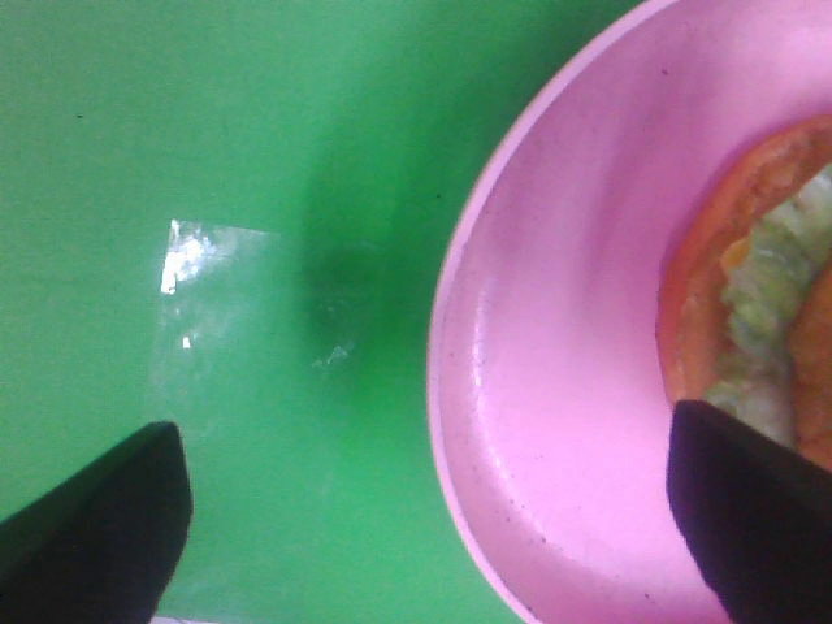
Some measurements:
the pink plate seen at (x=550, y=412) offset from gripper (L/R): Right 35 mm
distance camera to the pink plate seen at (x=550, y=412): 185 mm
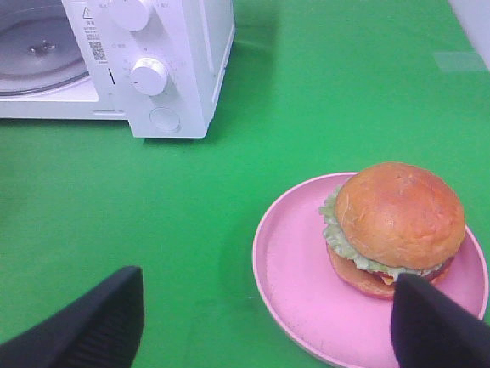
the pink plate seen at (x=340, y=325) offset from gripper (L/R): Right 56 mm
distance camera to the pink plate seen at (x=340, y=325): 351 mm
